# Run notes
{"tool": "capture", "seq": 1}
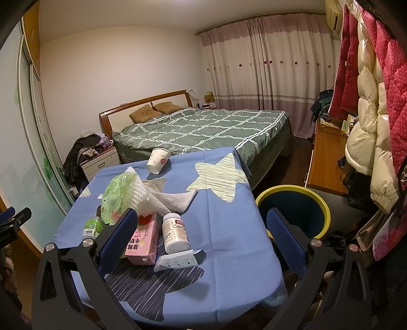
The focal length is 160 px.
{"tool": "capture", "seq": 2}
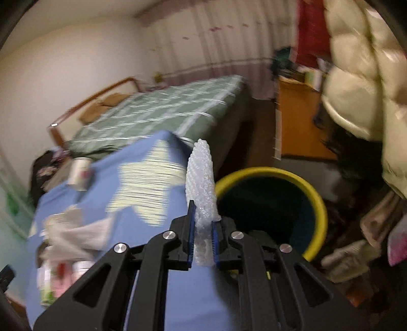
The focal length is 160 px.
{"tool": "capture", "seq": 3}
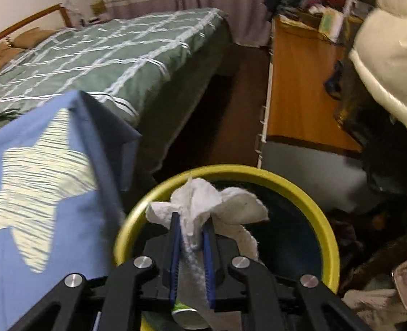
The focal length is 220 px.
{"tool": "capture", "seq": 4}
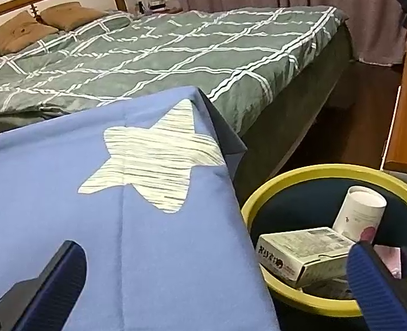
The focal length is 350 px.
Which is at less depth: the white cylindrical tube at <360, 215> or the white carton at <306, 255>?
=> the white carton
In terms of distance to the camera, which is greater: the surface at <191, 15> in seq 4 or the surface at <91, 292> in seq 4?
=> the surface at <191, 15> in seq 4
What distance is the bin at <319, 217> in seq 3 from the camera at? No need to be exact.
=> 222 mm
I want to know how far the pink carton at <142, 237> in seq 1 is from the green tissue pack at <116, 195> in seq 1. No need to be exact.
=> 105 mm
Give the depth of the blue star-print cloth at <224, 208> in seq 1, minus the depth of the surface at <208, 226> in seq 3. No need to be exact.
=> 259 mm
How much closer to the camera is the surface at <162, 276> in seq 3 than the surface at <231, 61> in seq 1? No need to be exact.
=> 2702 mm
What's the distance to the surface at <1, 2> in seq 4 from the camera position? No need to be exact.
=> 2208 mm
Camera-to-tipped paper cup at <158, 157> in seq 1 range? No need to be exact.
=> 559 mm
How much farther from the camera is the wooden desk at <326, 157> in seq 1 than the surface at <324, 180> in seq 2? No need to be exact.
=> 280 mm
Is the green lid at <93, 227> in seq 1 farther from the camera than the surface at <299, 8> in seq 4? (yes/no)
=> no
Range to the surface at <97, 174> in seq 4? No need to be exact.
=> 453 mm
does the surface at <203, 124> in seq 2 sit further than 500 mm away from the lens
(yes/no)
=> yes
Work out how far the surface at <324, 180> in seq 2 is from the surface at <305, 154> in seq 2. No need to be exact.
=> 157 mm
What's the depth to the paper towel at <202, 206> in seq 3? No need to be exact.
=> 120 mm
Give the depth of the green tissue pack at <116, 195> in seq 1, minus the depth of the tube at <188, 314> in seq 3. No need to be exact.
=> 46 mm
